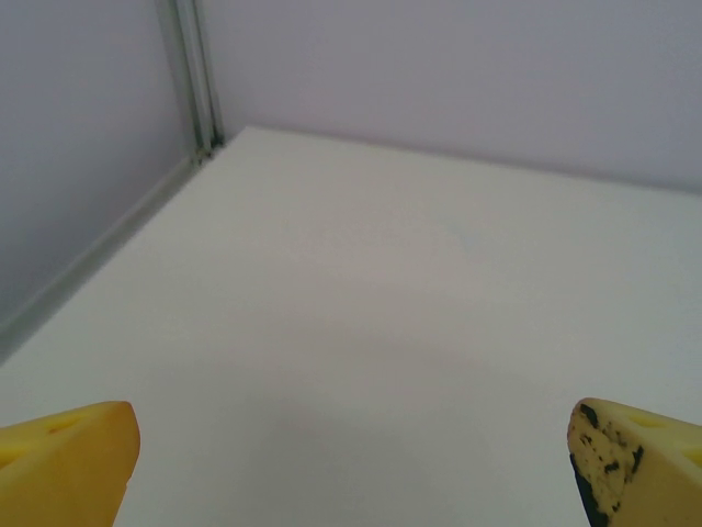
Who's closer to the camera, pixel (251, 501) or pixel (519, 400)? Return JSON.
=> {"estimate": "pixel (251, 501)"}
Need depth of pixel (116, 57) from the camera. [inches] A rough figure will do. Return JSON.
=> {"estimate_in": 15}
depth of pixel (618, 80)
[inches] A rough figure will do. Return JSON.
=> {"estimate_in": 15}
